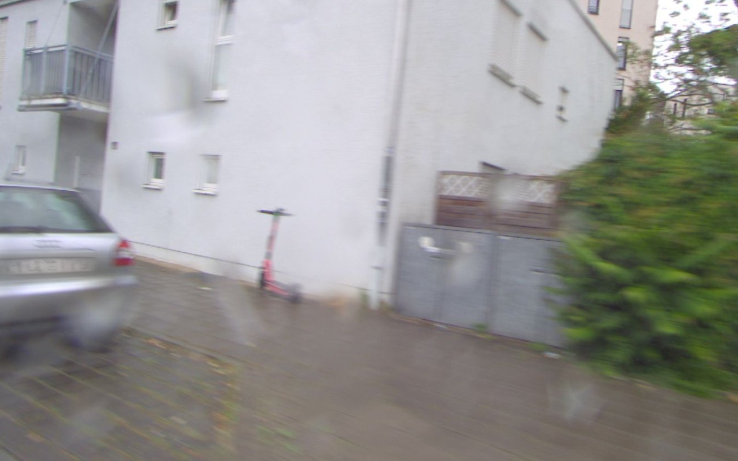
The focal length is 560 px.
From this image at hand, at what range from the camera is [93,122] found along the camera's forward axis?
13.8 meters

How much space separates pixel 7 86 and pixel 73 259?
13.0 meters

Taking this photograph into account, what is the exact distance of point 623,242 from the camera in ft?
17.4

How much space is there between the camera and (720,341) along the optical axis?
5144mm

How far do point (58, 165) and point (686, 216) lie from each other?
43.2 ft

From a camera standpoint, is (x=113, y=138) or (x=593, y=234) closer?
(x=593, y=234)

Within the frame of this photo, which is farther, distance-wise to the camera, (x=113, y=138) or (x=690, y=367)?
(x=113, y=138)

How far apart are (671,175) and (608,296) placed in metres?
1.31

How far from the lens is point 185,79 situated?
10561mm

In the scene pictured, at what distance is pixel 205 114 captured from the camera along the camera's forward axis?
10134 mm

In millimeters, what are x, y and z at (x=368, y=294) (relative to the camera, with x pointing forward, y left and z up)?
(7791, -10, -867)

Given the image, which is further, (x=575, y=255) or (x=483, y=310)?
(x=483, y=310)

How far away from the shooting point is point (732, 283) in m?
4.96

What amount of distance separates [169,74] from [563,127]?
330 inches

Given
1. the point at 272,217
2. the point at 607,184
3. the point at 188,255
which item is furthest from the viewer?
the point at 188,255

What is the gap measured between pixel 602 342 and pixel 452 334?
70.9 inches

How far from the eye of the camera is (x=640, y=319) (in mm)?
5269

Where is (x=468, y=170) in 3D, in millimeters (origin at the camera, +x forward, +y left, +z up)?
(9019, -1630, 952)

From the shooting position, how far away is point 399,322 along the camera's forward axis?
7238 mm

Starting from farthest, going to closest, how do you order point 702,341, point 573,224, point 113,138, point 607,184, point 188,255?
point 113,138 > point 188,255 > point 573,224 > point 607,184 > point 702,341

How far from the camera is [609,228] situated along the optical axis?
18.2ft

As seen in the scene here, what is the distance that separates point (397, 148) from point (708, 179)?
3.89m

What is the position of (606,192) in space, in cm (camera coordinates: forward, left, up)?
(563, -248, 39)
